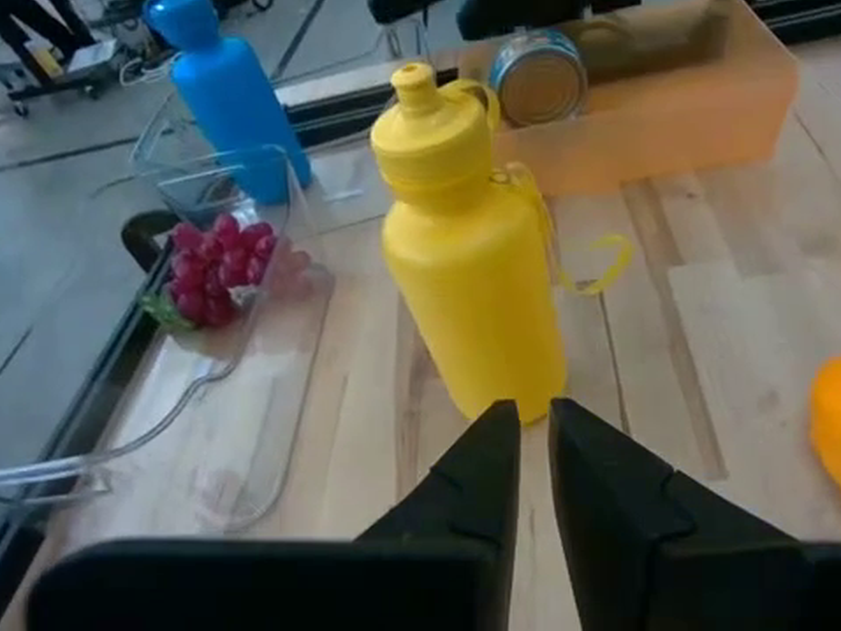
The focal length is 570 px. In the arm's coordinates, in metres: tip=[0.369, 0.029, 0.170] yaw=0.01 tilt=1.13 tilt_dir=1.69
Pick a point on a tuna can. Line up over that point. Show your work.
Tuna can: at (537, 74)
Spot straight below the gripper: below the image
Error right in the image ≈ 0.010 m
Error up in the image ≈ 0.426 m
Image right, in the arm's axes = (cos(yaw), sin(yaw)) = (cos(0.01), sin(0.01)) = (1.000, 0.010)
Image up, in the arm's axes = (-sin(yaw), cos(yaw)) = (-0.010, 1.000)
Move = error right × image right + error up × image up = 0.010 × (1.000, 0.010) + 0.426 × (-0.010, 1.000) = (0.006, 0.426) m
Goal = tip + move = (0.369, 0.029) + (0.006, 0.426) = (0.375, 0.455) m
Distance to move = √(0.006² + 0.426²) = 0.426 m
Lined up already (within 0.02 m)? 0.426 ≥ 0.02, so no
